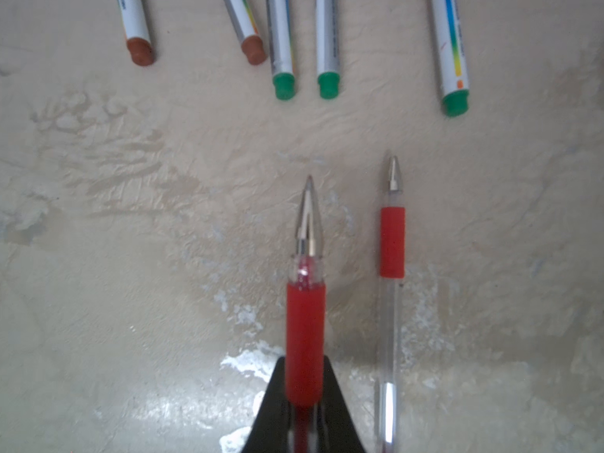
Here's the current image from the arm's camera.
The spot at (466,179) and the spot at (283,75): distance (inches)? 4 inches.
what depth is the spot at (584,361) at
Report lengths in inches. 5 inches.
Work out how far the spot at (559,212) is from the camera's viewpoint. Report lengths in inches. 5 inches.
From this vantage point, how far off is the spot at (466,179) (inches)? 5 inches.
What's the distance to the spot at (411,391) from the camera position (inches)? 5 inches.
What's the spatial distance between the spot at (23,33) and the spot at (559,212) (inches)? 11 inches.
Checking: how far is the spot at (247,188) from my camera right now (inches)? 5 inches.
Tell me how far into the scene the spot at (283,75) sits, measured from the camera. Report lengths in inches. 5 inches.
